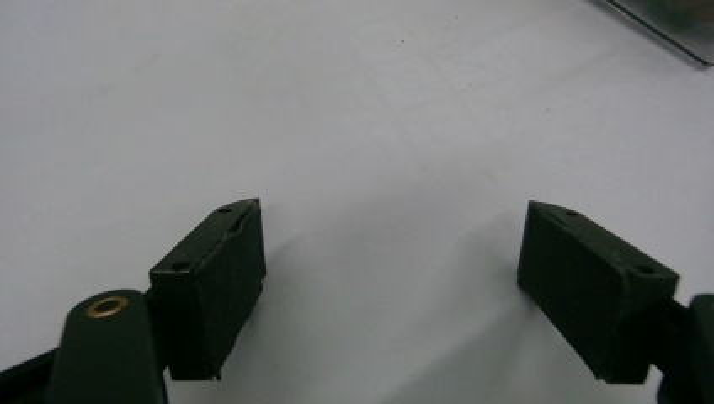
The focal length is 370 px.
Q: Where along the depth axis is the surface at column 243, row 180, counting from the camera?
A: 154 mm
